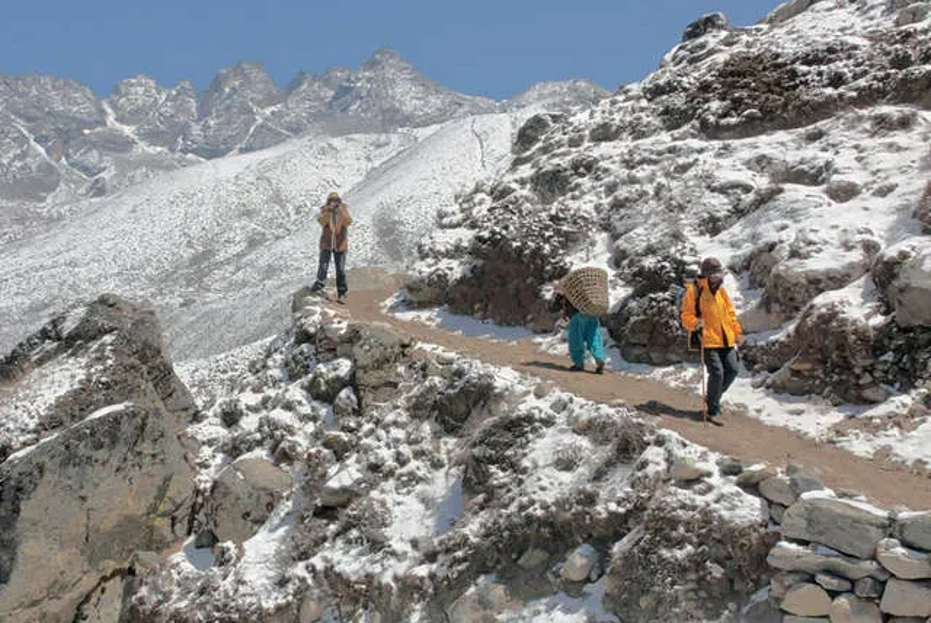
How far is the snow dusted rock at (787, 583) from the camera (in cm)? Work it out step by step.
Opposite edges: (772, 596), (809, 575)
Actual size ≈ 40.4 cm
Size in pixels = √((809 − 772)² + (596 − 575)²) = 43 px
Focal length ≈ 800 px
Depth = focal length × actual size / size in pixels = 800 × 40.4 / 43 = 751.6 cm
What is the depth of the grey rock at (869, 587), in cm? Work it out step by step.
Opposite edges: (853, 587), (884, 587)
Actual size ≈ 27.4 cm
Size in pixels = 884 − 853 = 31 px
Depth = focal length × actual size / size in pixels = 800 × 27.4 / 31 = 707.1 cm
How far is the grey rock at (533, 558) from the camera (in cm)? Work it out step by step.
Opposite edges: (517, 560), (548, 560)
Actual size ≈ 37.3 cm
Size in pixels = 548 − 517 = 31 px
Depth = focal length × actual size / size in pixels = 800 × 37.3 / 31 = 962.6 cm
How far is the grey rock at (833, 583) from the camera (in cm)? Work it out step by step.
Opposite edges: (814, 577), (852, 589)
Actual size ≈ 36.5 cm
Size in pixels = √((852 − 814)² + (589 − 577)²) = 40 px
Depth = focal length × actual size / size in pixels = 800 × 36.5 / 40 = 730.0 cm
